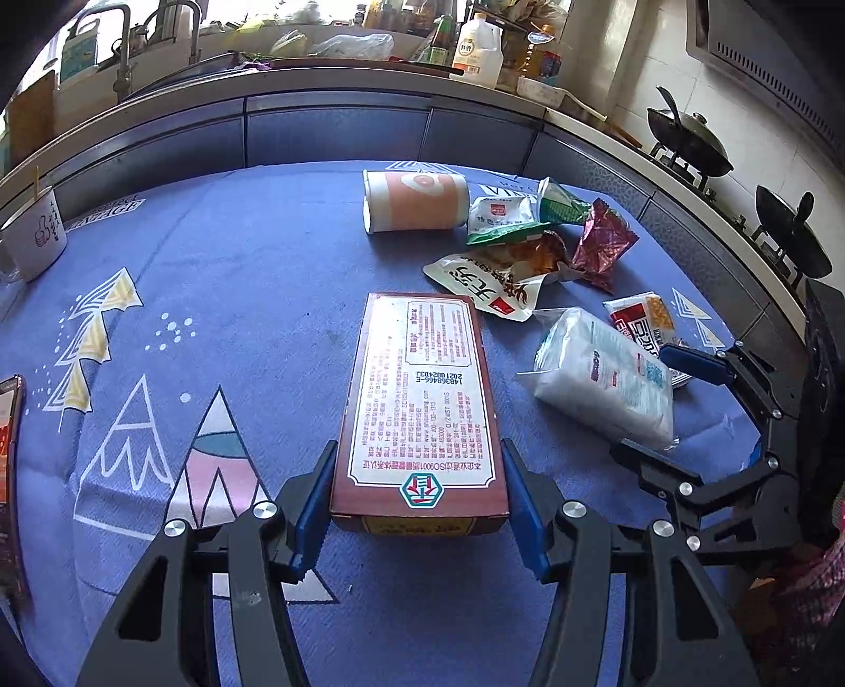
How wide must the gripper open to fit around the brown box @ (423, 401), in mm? 57 millimeters
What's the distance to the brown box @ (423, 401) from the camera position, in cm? 12 centimeters
